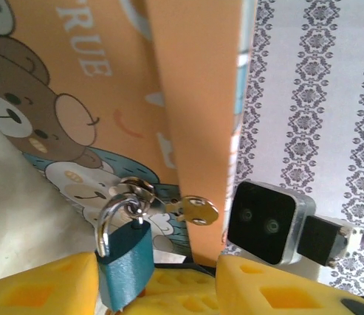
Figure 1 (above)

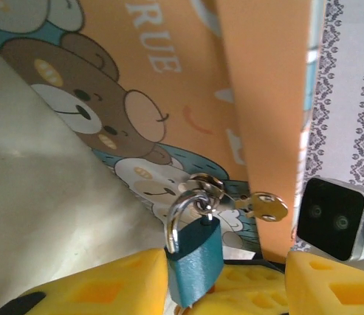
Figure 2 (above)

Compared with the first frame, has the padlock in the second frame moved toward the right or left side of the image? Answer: right
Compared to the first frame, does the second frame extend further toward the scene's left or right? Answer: left
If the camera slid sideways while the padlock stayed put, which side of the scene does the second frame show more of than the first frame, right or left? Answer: left
